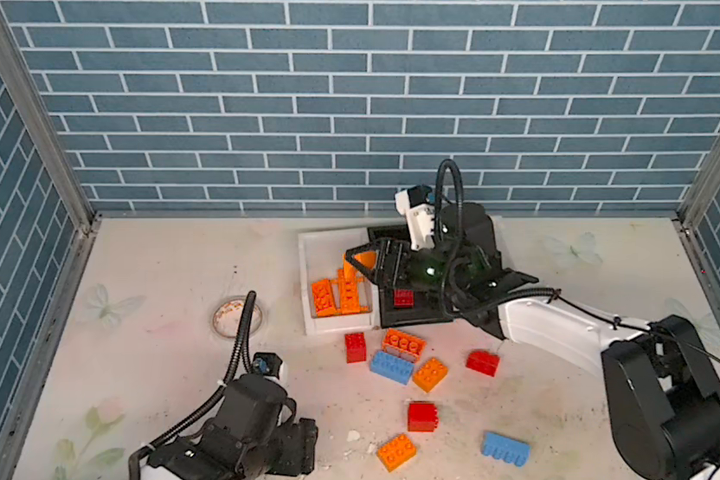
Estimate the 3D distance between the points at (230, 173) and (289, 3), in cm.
36.1
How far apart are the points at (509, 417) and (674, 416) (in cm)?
42.0
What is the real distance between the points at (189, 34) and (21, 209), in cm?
41.1
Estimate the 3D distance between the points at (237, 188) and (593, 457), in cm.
77.8
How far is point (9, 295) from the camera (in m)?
1.01
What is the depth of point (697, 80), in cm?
104.9
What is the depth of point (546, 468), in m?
0.92
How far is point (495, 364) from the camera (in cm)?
101.1
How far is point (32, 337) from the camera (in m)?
1.10
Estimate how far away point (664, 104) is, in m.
1.08
